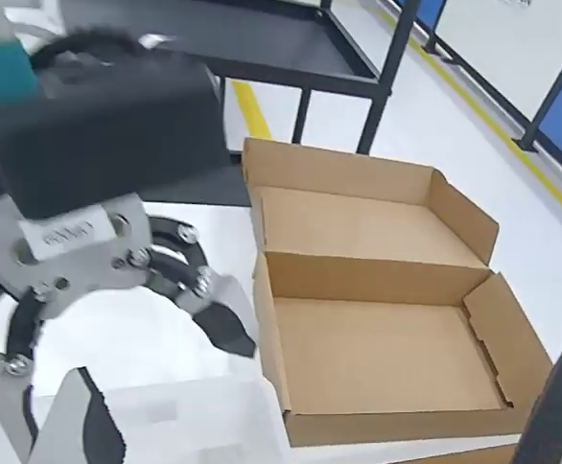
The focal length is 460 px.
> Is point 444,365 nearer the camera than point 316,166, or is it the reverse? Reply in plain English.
Point 444,365 is closer to the camera.
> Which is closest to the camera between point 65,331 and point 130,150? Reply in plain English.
It looks like point 130,150 is nearer.
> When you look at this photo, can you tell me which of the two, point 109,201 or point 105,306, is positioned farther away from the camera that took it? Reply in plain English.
Point 105,306 is more distant.
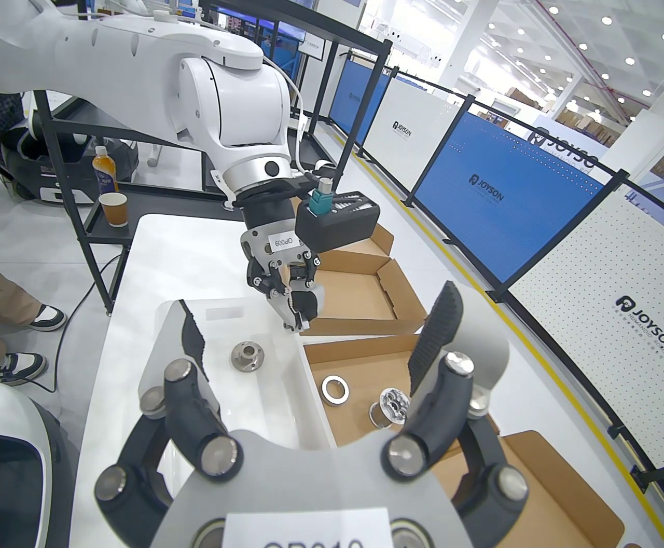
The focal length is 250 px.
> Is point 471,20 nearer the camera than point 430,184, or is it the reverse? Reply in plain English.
Point 430,184 is closer to the camera.
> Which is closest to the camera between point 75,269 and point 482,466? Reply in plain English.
It looks like point 482,466 is nearer.
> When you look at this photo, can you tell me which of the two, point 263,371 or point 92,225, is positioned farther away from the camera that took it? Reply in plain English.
Point 92,225 is more distant.
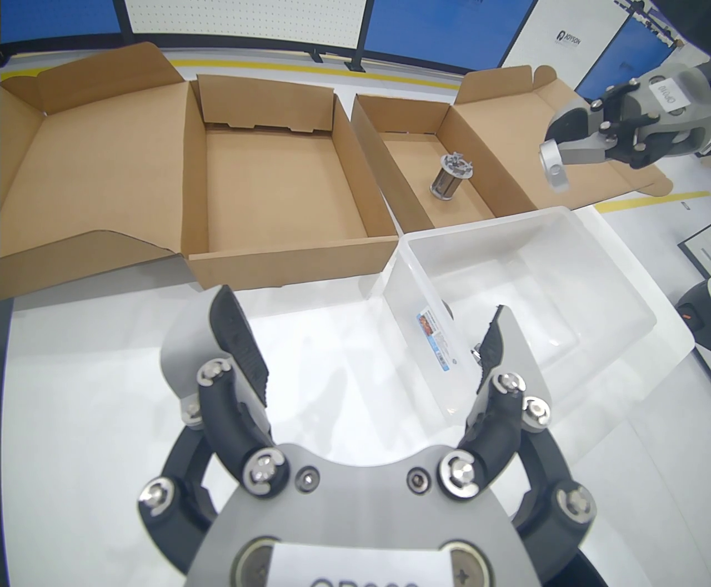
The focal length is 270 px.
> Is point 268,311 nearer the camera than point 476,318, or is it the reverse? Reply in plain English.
Point 268,311 is closer to the camera.
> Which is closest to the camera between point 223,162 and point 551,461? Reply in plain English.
It looks like point 551,461 is nearer.
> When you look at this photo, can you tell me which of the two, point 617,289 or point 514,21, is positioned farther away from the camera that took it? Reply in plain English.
Point 514,21 is more distant.
